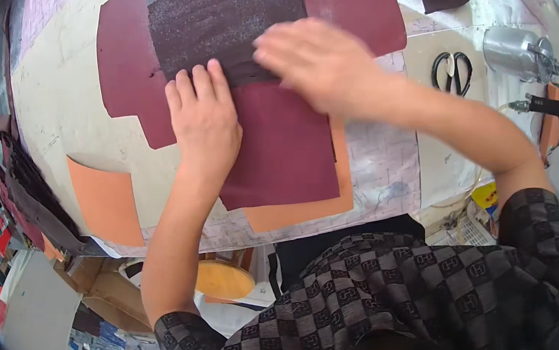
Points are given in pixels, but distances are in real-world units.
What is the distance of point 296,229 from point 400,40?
0.412 m

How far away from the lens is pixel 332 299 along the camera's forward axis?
0.229m

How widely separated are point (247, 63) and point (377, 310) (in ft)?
1.137

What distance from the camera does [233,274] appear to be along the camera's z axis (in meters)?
0.797

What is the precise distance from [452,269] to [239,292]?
0.874 meters

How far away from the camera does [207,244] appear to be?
492 millimetres

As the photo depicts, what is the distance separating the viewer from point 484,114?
0.619 feet

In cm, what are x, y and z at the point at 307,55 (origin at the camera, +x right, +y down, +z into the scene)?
(2.8, -12.7, 21.8)

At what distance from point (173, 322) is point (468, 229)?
2.210 meters

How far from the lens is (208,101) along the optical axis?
0.263 m

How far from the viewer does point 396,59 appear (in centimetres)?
29.4

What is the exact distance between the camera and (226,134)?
0.278 m

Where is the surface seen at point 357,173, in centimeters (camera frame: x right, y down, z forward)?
(14.5, -0.2, 40.7)

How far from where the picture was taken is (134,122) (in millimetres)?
336

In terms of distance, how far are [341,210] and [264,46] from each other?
34.7cm

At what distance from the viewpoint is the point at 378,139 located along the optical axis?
375 mm

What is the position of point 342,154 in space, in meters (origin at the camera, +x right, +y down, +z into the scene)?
(0.109, -0.036, 0.385)

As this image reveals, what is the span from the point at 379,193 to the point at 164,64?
1.498 ft
